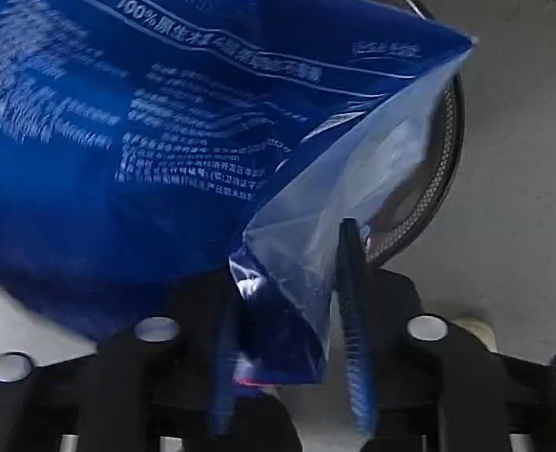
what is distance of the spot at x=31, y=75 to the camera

Approximately 9.0 cm.

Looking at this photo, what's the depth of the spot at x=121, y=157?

Approximately 10.4 cm.

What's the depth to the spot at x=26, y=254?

Approximately 9.8 cm.

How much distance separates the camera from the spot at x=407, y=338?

Approximately 7.8 cm.

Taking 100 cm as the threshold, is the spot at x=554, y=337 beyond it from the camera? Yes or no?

No.

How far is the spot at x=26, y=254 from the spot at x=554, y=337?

Approximately 63.2 cm.

